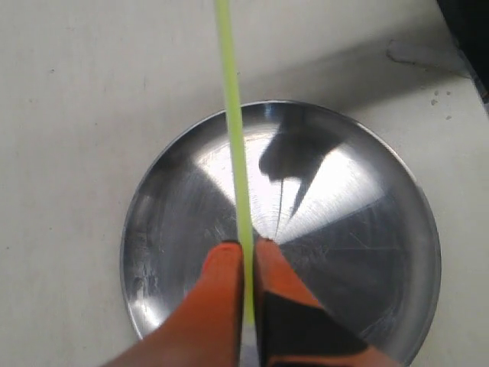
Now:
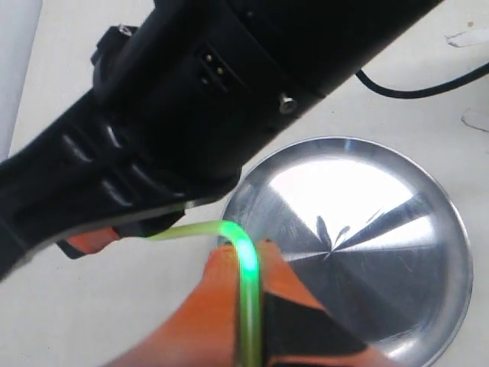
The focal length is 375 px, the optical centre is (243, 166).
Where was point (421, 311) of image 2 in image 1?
[389, 292]
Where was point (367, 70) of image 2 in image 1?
[267, 13]
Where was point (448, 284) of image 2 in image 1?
[412, 252]
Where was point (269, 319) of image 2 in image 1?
on the gripper
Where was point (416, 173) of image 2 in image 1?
[350, 129]
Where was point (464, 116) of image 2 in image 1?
[388, 50]
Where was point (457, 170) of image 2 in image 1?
[393, 116]
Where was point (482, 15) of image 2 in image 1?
out of view
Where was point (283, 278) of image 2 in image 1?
on the gripper
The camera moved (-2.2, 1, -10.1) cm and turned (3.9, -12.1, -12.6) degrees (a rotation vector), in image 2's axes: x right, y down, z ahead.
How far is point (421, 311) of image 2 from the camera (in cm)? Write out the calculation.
Same point in image 1: (389, 292)
Lens distortion: small
Corrected for the turn = (389, 292) rotated by (-3.9, 12.1, 12.6) degrees = (455, 379)
Shift in y = 379 - 311 = 68 px
Pixels from centre = 379 - 166 = 213 px
Depth = (focal length * move down - pixels from centre * move ahead) / shift = (375 * 1 - 213 * (-10.1)) / 68 = (375 - (-2151.3)) / 68 = 2526.3 / 68 = 37.2 cm
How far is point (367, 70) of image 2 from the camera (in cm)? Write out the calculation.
Same point in image 1: (267, 13)
Lens distortion: small
Corrected for the turn = (267, 13) rotated by (-3.9, 12.1, 12.6) degrees = (378, 54)
Shift in y = 54 - 70 = -16 px
Pixels from centre = 54 - 166 = -112 px
Depth = (focal length * move down - pixels from centre * move ahead) / shift = (375 * 1 - (-112) * (-10.1)) / (-16) = (375 - 1131.2) / (-16) = -756.2 / (-16) = 47.3 cm
